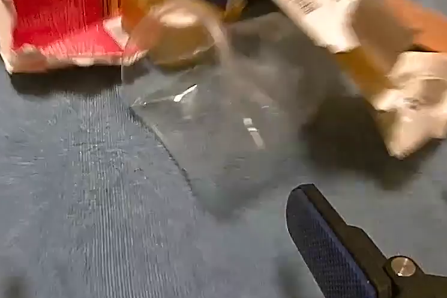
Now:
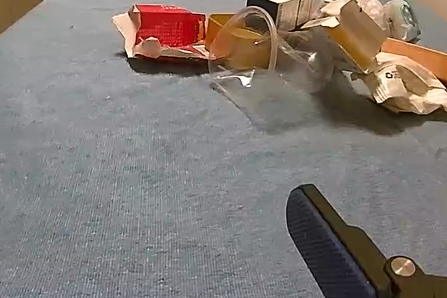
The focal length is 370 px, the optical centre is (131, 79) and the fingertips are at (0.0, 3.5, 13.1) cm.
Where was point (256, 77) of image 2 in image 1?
[199, 97]
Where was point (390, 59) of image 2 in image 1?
[410, 69]
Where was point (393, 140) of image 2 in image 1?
[406, 195]
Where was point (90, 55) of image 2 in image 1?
out of view
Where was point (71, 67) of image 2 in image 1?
out of view
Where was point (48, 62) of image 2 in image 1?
out of view
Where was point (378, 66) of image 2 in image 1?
[394, 82]
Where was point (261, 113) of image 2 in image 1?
[209, 168]
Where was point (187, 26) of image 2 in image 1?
out of view
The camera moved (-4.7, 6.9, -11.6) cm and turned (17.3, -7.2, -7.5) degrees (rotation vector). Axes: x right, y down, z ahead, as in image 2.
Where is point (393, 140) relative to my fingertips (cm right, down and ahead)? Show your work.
Match in image 1: (406, 195)
Lens distortion: too large to triangulate
Depth ≈ 21.2 cm
Right of the camera ≈ 18.7 cm
Down from the camera ≈ 4.3 cm
From the fingertips = (right, down, depth) - fingertips = (18.7, 4.3, 21.2) - (0.0, 3.5, 13.1) = (18.7, 0.8, 8.1) cm
Would the fingertips close on that exact spot? no
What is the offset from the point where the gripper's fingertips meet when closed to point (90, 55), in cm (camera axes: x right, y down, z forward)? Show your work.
Match in image 1: out of view, so can't triangulate
Depth ≈ 34.7 cm
Right of the camera = (x - centre x) · depth / focal length = (90 - 131) · 34.7 / 370 = -3.8 cm
Down from the camera = (y - centre y) · depth / focal length = (55 - 79) · 34.7 / 370 = -2.3 cm
From the fingertips = (right, down, depth) - fingertips = (-3.8, -2.3, 34.7) - (0.0, 3.5, 13.1) = (-3.8, -5.8, 21.6) cm
Would the fingertips close on that exact spot? no
